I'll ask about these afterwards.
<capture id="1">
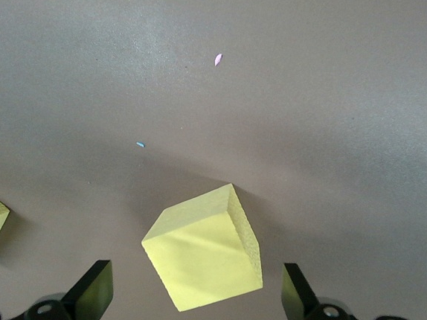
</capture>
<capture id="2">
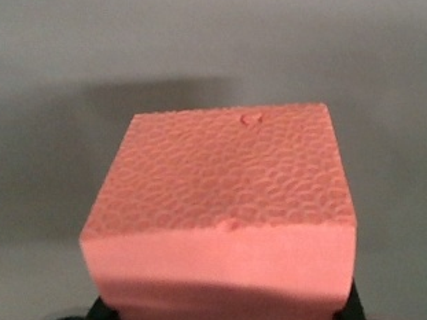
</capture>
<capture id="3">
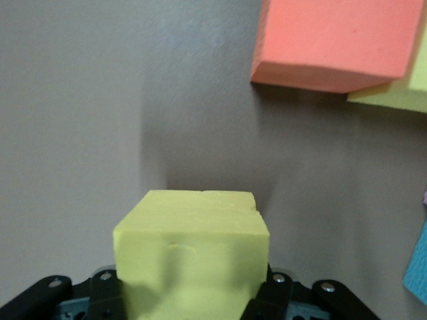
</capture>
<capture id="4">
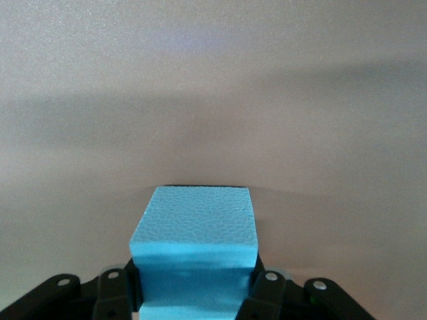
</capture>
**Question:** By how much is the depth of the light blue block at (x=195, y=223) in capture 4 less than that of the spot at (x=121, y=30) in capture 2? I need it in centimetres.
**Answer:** 8.5 cm

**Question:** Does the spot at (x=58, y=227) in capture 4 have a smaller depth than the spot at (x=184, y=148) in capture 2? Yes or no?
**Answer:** no

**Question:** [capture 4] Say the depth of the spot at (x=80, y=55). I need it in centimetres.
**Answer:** approximately 14.2 cm

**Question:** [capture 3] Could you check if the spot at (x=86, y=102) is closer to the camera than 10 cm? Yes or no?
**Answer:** no

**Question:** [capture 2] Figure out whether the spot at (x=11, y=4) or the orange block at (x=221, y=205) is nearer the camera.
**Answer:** the orange block at (x=221, y=205)

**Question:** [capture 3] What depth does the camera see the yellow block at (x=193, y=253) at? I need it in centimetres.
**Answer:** approximately 10.1 cm

